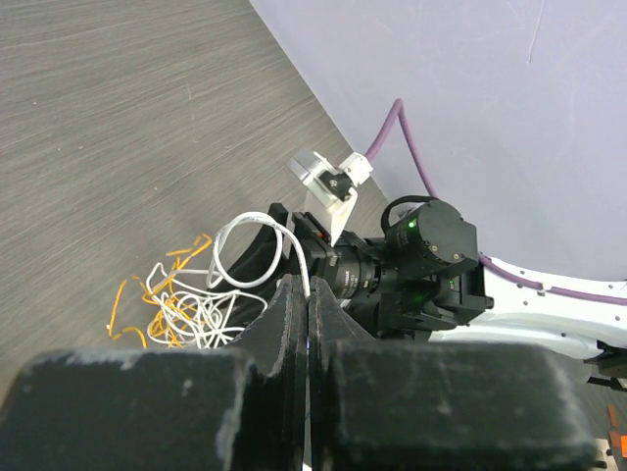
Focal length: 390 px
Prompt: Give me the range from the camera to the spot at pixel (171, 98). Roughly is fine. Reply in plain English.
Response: 0.53 metres or so.

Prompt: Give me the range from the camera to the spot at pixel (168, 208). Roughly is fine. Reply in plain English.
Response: 0.48 metres or so.

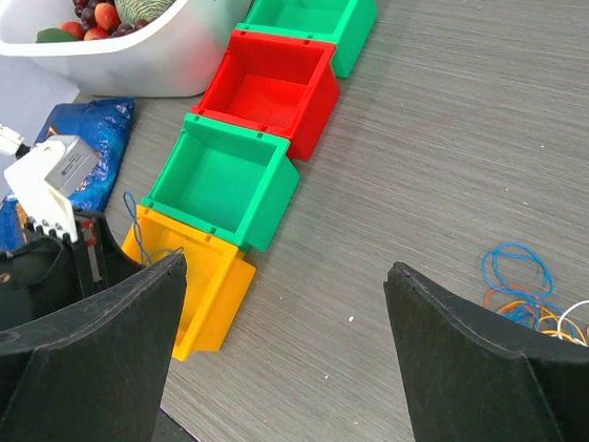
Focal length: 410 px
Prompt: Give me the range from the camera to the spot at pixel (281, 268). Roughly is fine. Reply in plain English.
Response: 0.46 metres or so.

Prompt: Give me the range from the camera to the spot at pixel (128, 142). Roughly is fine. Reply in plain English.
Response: 0.61 metres or so.

